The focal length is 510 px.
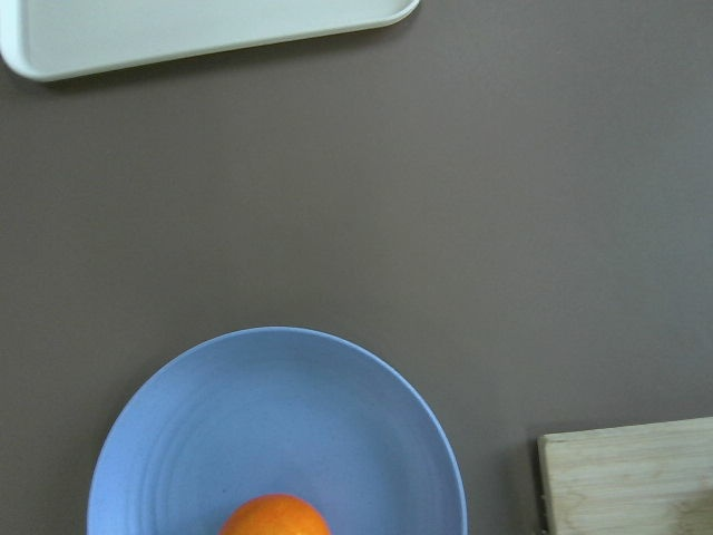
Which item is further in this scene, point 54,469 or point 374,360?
point 54,469

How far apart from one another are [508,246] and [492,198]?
1.32 inches

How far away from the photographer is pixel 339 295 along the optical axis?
341 millimetres

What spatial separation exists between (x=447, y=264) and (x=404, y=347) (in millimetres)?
61

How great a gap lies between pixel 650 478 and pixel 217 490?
0.843 feet

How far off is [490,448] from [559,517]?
5.3 cm

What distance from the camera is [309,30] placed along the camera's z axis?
35.5 centimetres

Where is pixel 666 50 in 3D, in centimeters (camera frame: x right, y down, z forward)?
(20.8, -14.5, 34.5)

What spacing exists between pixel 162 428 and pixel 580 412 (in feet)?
0.858

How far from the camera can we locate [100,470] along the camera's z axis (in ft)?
1.002

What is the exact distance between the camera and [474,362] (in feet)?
1.081

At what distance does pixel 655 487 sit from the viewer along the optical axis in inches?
11.33

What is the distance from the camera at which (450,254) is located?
339 millimetres

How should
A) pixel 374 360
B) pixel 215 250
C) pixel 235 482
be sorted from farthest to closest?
pixel 215 250 > pixel 235 482 > pixel 374 360

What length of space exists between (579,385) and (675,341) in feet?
0.215

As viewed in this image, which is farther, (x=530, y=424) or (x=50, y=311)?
(x=50, y=311)

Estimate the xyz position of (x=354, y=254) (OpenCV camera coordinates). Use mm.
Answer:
(-2, -7, 343)

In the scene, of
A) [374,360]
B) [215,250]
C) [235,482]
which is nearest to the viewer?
[374,360]

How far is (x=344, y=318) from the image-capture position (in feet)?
1.112

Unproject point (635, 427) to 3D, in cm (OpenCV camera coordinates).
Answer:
(15.9, 9.3, 29.4)

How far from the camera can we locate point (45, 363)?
34.9 cm

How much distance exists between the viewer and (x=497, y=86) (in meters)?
0.350

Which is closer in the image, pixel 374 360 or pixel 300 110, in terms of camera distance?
pixel 374 360
